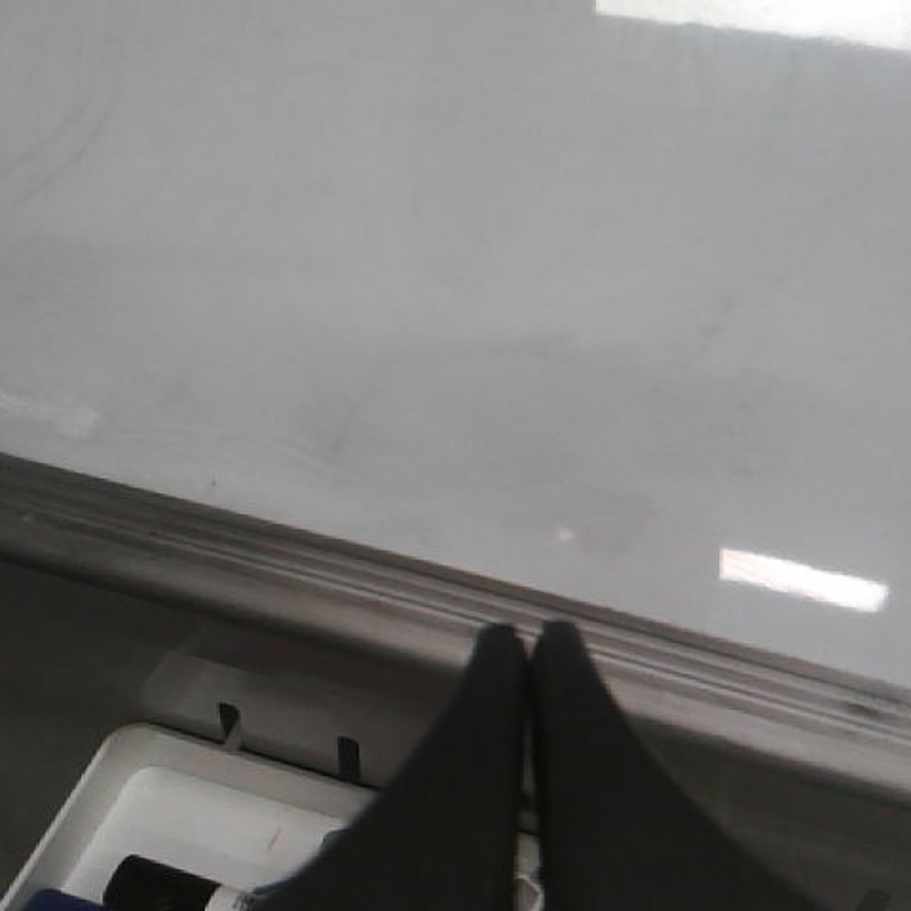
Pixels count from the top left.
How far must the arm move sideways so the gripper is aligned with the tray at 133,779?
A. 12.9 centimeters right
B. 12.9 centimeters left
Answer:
B.
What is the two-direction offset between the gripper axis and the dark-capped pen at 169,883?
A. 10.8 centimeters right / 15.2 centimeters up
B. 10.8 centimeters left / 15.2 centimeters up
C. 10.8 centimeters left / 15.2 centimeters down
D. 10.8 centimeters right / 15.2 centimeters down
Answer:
C.
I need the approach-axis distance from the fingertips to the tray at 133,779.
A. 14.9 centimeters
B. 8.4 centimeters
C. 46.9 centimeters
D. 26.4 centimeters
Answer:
A.
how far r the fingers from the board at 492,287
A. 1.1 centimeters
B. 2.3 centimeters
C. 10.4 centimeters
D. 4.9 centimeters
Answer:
C.
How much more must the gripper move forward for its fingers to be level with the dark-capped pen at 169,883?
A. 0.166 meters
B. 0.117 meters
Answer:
B.
